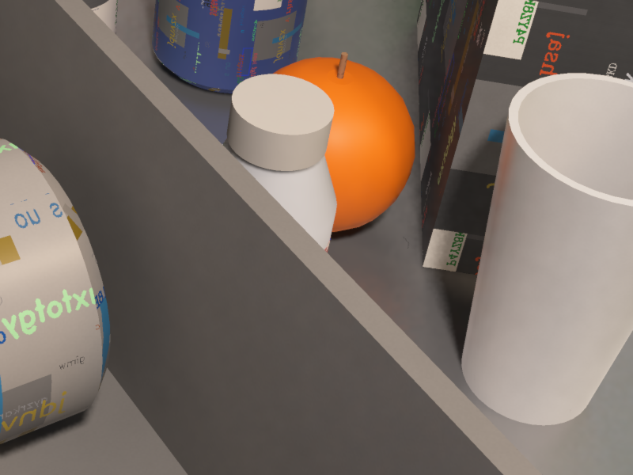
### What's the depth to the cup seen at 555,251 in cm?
39.8 cm from the camera.

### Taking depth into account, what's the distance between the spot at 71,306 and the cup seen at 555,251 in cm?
14.6 cm

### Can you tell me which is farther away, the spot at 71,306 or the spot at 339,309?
That would be the spot at 71,306.

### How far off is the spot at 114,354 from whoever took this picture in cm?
The spot at 114,354 sits about 43.1 cm away.

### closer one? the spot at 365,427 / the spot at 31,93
The spot at 365,427, it seems.

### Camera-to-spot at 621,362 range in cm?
Somewhere near 48.6 cm.

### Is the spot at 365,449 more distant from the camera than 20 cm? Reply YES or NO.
YES

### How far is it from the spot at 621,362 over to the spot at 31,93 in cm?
Around 23.4 cm.

